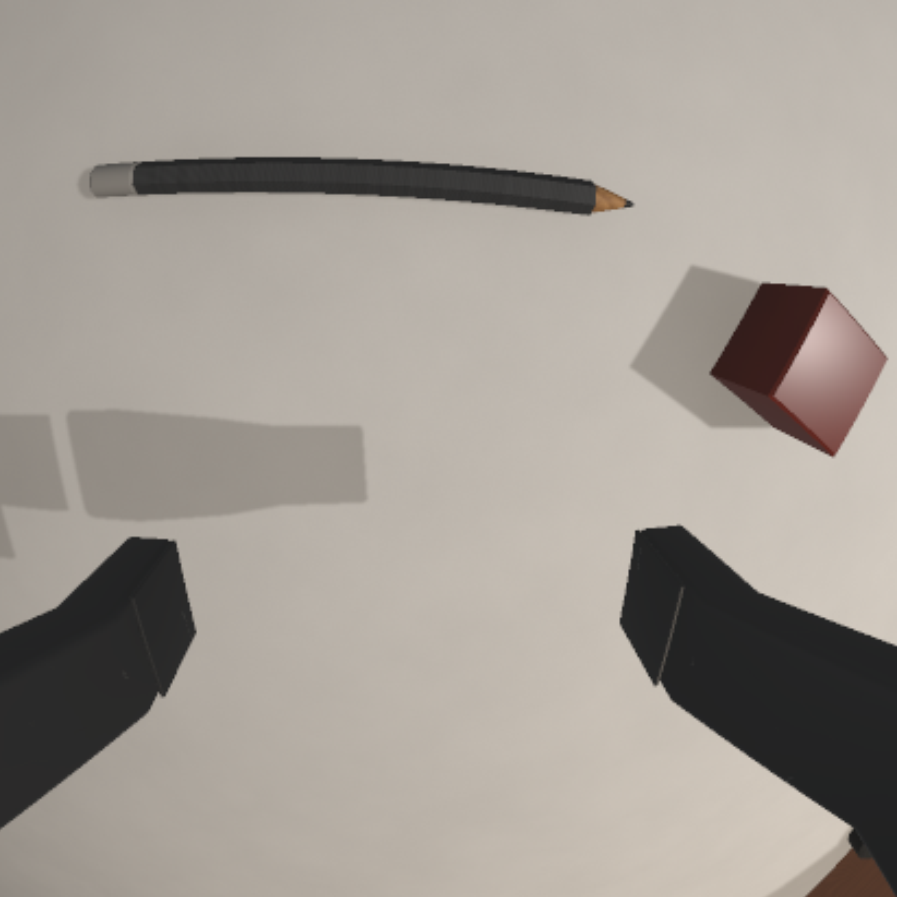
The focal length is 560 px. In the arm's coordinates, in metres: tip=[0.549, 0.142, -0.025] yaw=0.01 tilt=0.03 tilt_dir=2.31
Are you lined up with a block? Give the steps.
Block: pixel (802, 363)
Going straight down, the gripper lands at: (409, 466)
Gap right in the picture ~ 0.095 m
Gap up in the picture ~ 0.033 m
Picture right, in the arm's axes = (cos(yaw), sin(yaw)) = (cos(0.01), sin(0.01)) = (1.000, 0.010)
Picture up, in the arm's axes = (-sin(yaw), cos(yaw)) = (-0.010, 1.000)
Move = gap right * picture right + gap up * picture up = 0.095 * (1.000, 0.010) + 0.033 * (-0.010, 1.000) = (0.095, 0.034) m
Goal = tip + move = (0.549, 0.142) + (0.095, 0.034) = (0.644, 0.176) m
Length of the move = sqrt(0.095**2 + 0.034**2) = 0.101 m
Lined up (within 0.02 m)? 0.101 >= 0.02, so no
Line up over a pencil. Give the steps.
Pencil: pixel (356, 182)
Going straight down, the gripper lands at: (409, 466)
Gap right in the picture ~ -0.012 m
Gap up in the picture ~ 0.074 m
Picture right, in the arm's axes = (cos(yaw), sin(yaw)) = (cos(0.01), sin(0.01)) = (1.000, 0.010)
Picture up, in the arm's axes = (-sin(yaw), cos(yaw)) = (-0.010, 1.000)
Move = gap right * picture right + gap up * picture up = -0.012 * (1.000, 0.010) + 0.074 * (-0.010, 1.000) = (-0.013, 0.074) m
Goal = tip + move = (0.549, 0.142) + (-0.013, 0.074) = (0.536, 0.216) m
Length of the move = sqrt((-0.013)**2 + 0.074**2) = 0.075 m
Already lined up (within 0.02 m)? 0.075 >= 0.02, so no
